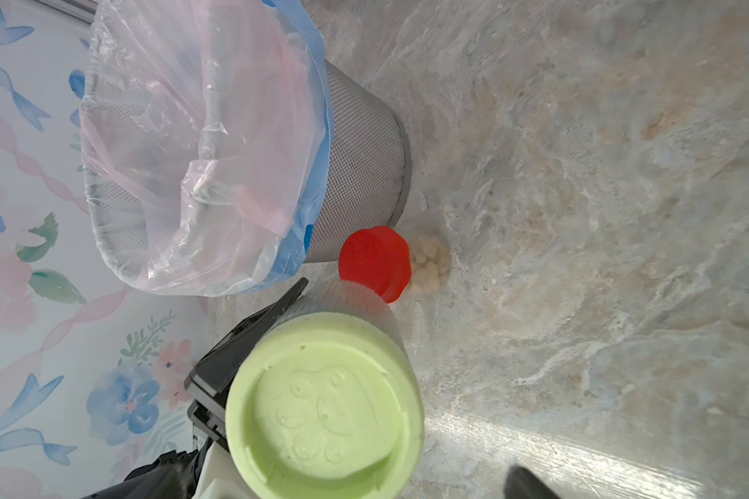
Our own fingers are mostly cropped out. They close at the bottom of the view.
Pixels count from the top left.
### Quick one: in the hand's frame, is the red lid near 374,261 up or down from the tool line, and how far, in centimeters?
down 4.4 centimeters

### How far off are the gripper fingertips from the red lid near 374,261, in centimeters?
25.0 centimeters

